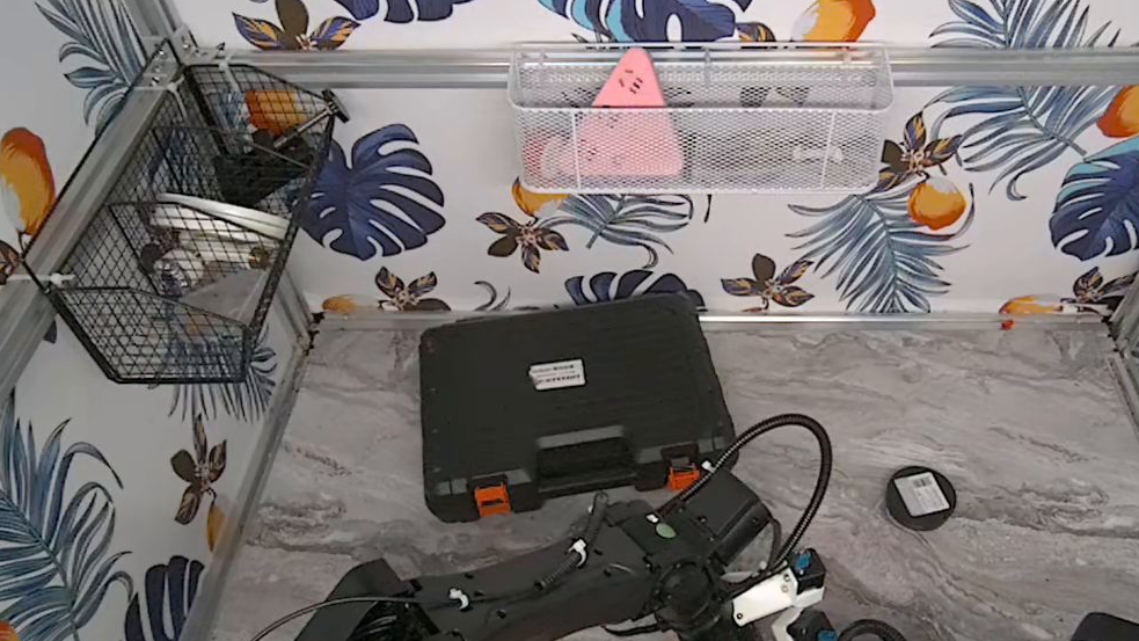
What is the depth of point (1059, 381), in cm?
117.6
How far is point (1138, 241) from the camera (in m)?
1.181
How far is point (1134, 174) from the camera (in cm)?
108.9
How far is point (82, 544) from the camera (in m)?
0.818
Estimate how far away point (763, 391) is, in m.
1.166
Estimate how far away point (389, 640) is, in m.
0.518
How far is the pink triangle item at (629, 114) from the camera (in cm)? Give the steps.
Actual size ~ 13.1 cm
Edge pixels: (629, 50), (629, 177)
Apparent size = 177 - 50 = 127 px
Focal length ~ 860 px
Distance from the camera = focal length * actual size / apparent size = 860 * 13.1 / 127 = 88.7 cm
